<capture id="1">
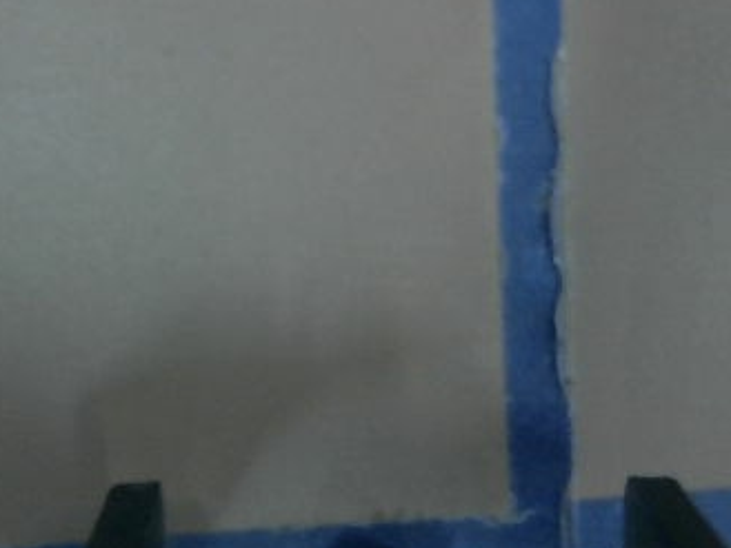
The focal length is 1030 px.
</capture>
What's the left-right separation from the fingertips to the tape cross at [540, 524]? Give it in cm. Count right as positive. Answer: 2.3
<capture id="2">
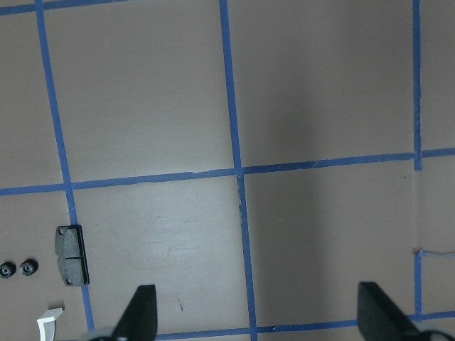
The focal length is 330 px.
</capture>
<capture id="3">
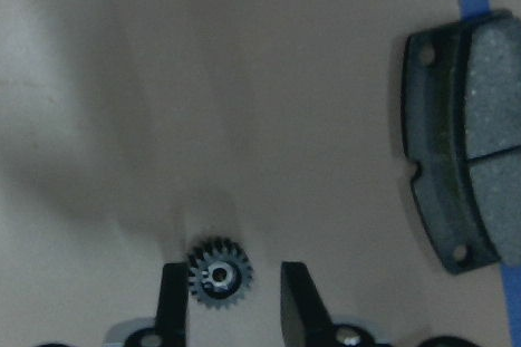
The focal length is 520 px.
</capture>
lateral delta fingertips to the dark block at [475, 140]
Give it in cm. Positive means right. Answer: 7.9
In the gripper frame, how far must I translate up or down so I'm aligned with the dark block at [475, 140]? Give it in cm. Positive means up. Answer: 4.6
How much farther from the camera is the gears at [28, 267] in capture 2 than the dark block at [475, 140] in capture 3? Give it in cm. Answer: 30.9
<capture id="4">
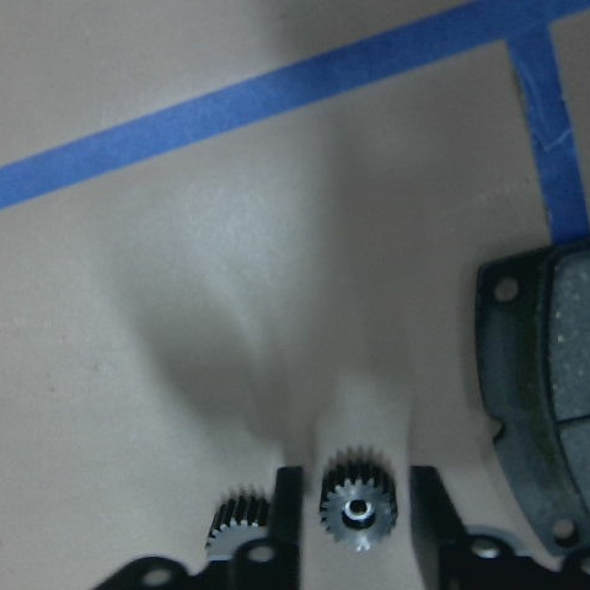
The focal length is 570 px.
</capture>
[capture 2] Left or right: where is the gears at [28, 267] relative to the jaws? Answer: left
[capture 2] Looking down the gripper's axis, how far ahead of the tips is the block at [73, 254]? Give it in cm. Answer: 29.2
